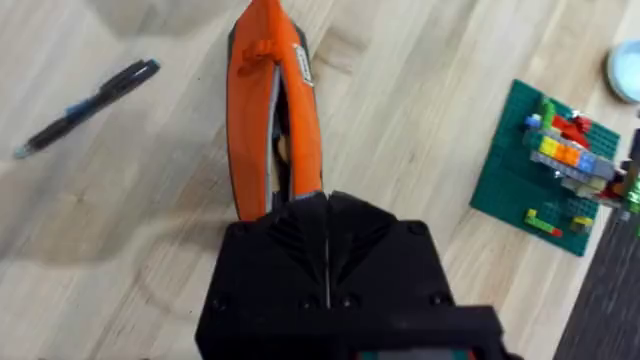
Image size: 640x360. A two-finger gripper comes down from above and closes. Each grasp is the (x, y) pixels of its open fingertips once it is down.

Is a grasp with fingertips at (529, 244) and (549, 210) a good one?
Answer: Yes

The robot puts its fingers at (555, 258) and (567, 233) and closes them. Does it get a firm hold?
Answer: No

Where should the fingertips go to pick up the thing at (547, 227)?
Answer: [[530, 239], [543, 214]]

